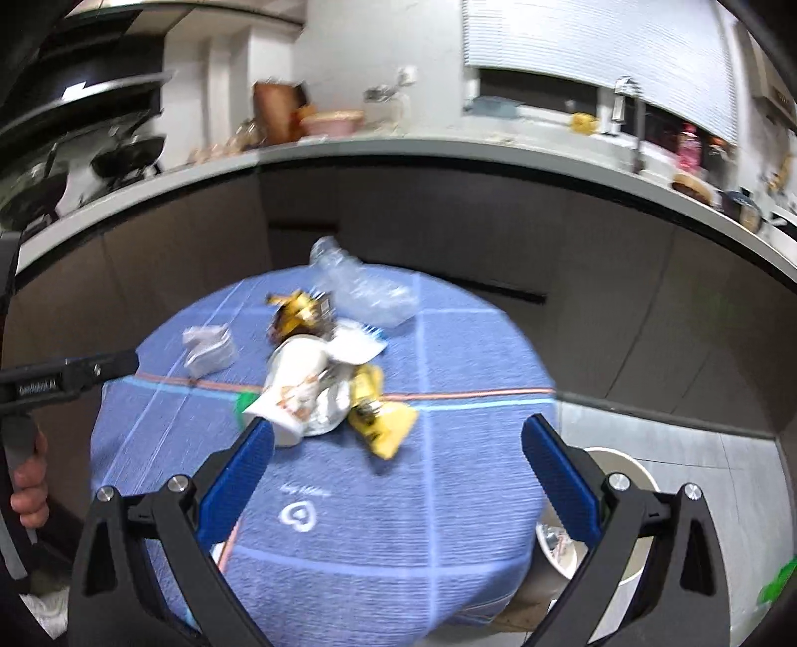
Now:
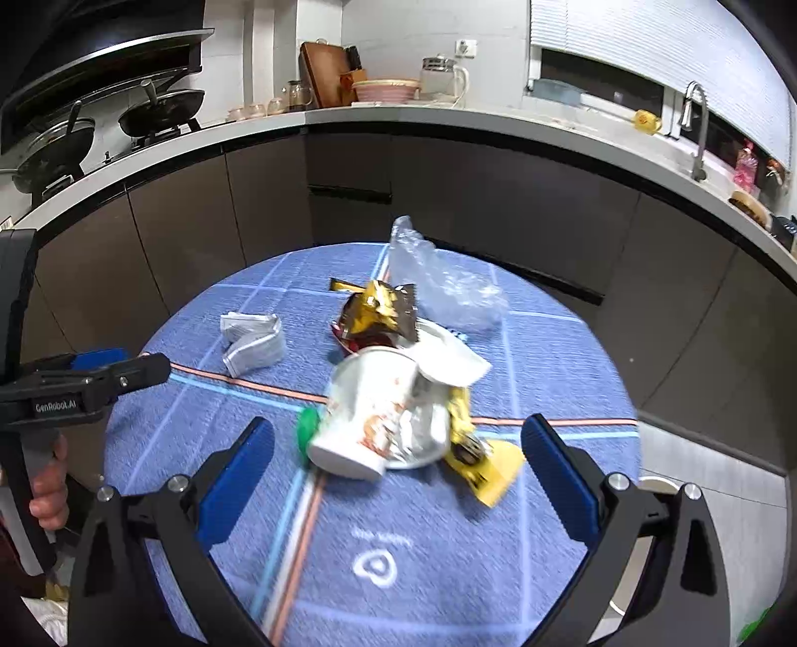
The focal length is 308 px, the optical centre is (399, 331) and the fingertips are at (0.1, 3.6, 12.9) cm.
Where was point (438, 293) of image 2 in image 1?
[352, 297]
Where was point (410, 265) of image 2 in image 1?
[329, 276]
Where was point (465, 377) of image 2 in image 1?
[364, 356]
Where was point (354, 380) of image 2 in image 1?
[277, 365]
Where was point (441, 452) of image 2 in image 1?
[343, 415]
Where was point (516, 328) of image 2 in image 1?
[431, 323]
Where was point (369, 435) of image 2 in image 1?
[283, 403]
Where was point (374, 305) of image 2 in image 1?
[297, 310]
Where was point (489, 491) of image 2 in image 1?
[382, 444]
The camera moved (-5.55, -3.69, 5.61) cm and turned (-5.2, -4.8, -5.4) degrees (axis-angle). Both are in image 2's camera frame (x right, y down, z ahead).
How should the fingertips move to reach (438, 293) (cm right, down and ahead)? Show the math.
In image 1: (352, 297)
Lens distortion: small
Corrected for the turn = (352, 297) rotated by (5.2, 4.8, 5.4) degrees = (382, 266)
Parallax in x = 382 - 438 = -56 px
Pixels from centre = 382 - 399 = -17 px
Depth = (focal length * move right - pixels from centre * move ahead) / parallax = (308 * (-5.55) - (-17) * 5.61) / (-56) = (-1709.4 - (-95.37)) / (-56) = -1614.03 / (-56) = 28.8 cm
Right of the camera = (x - centre x) * depth / focal length = (438 - 399) * 28.8 / 308 = 3.6 cm
Down from the camera = (y - centre y) * depth / focal length = (293 - 331) * 28.8 / 308 = -3.6 cm
Offset = (right, down, depth) - fingertips = (3.6, -3.6, 28.8) - (0.1, 3.6, 12.9) = (3.5, -7.2, 15.9) cm
Would the fingertips close on that exact spot? no
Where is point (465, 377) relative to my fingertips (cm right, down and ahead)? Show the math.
In image 1: (364, 356)
Lens distortion: small
Corrected for the turn = (364, 356) rotated by (5.2, 4.8, 5.4) degrees = (389, 326)
Parallax in x = 389 - 465 = -76 px
Pixels from centre = 389 - 399 = -10 px
Depth = (focal length * move right - pixels from centre * move ahead) / parallax = (308 * (-5.55) - (-10) * 5.61) / (-76) = (-1709.4 - (-56.1)) / (-76) = -1653.3 / (-76) = 21.8 cm
Right of the camera: about 4.8 cm
Down from the camera: about 3.3 cm
Offset = (right, down, depth) - fingertips = (4.8, 3.3, 21.8) - (0.1, 3.6, 12.9) = (4.7, -0.3, 8.9) cm
Would the fingertips close on that exact spot? no
